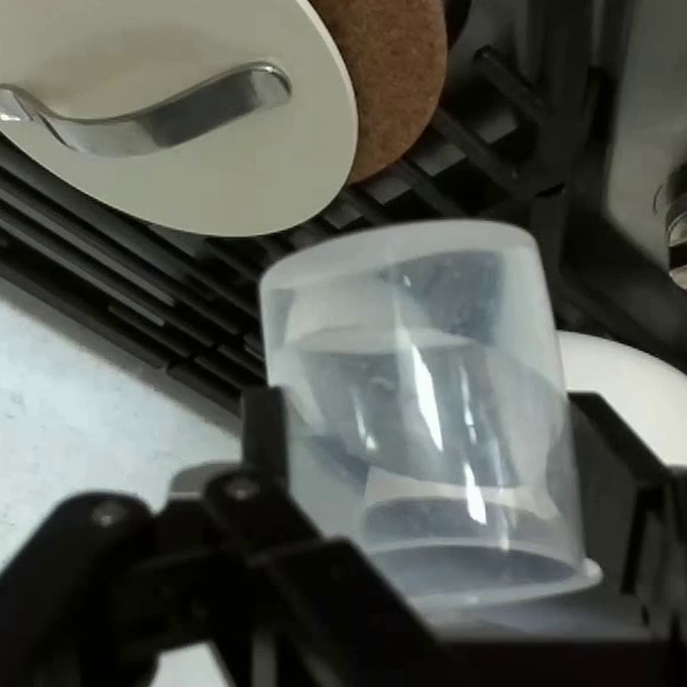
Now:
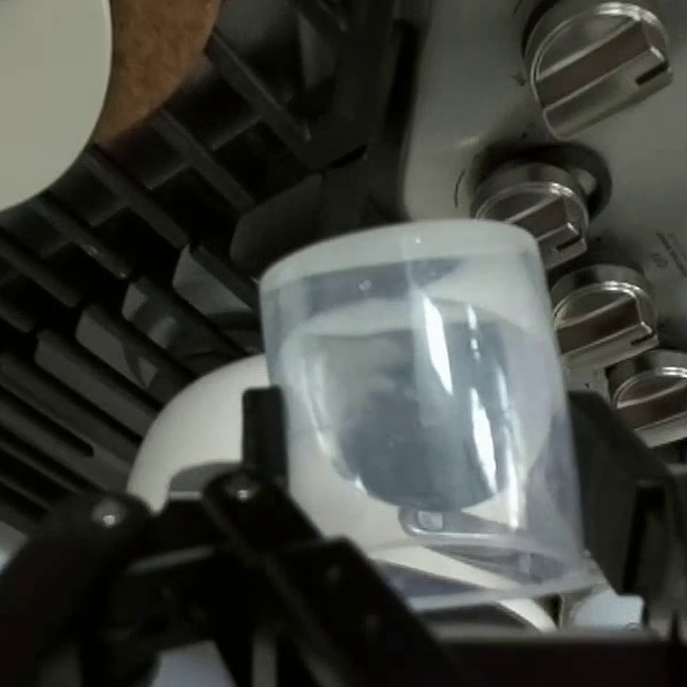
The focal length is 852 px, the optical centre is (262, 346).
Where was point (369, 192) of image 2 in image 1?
[569, 214]
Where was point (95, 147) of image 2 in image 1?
[347, 187]
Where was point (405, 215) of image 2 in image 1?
[607, 224]
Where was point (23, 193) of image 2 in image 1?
[293, 222]
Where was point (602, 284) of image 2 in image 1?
out of view
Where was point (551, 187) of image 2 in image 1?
out of view
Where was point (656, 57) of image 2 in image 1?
out of view
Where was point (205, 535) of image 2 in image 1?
on the gripper
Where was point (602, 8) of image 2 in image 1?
out of view
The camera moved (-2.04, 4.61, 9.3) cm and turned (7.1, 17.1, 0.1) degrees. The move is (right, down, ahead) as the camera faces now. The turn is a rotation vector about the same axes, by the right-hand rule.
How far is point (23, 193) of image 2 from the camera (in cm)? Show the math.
Match in image 1: (293, 222)
Lens distortion: small
Corrected for the turn = (293, 222) rotated by (-7.1, -17.1, -0.1) degrees = (34, 327)
Parallax in y = 327 - 193 = 134 px
Pixels from centre = 327 - 346 = -19 px
Depth = (focal length * move down - pixels from centre * move ahead) / parallax = (852 * 4.61 - (-19) * 9.3) / 134 = (3927.72 - (-176.7)) / 134 = 4104.42 / 134 = 30.6 cm
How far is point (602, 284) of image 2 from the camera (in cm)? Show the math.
Match in image 1: out of view, so can't triangulate
Depth: about 34.1 cm
